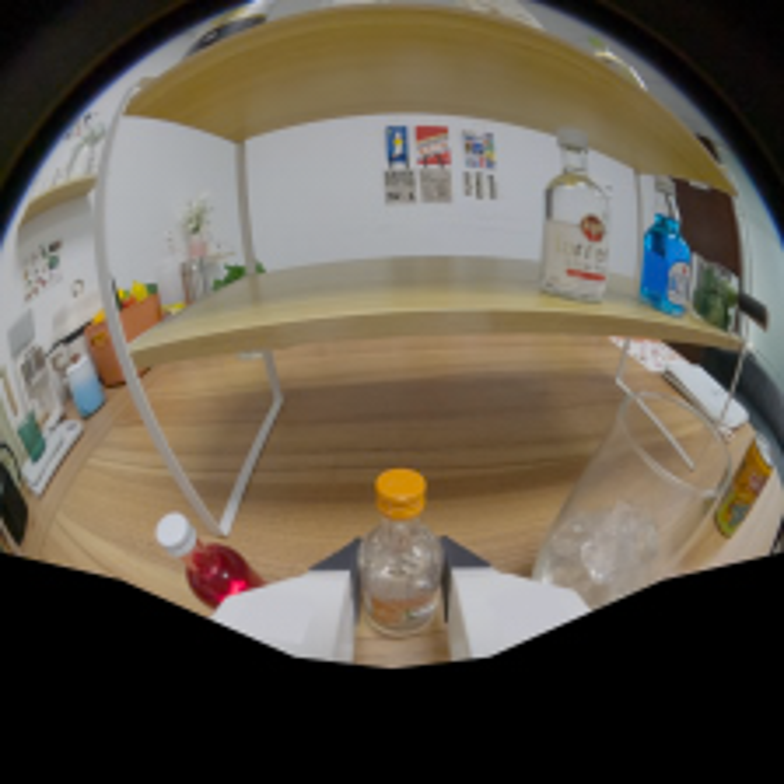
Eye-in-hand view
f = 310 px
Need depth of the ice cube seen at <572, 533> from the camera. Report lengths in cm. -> 9.9 cm
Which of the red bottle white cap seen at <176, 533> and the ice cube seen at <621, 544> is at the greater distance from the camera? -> the red bottle white cap
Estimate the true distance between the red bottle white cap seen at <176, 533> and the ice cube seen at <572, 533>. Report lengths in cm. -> 16.2 cm
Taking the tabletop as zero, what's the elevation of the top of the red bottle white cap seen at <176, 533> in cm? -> 10.0 cm
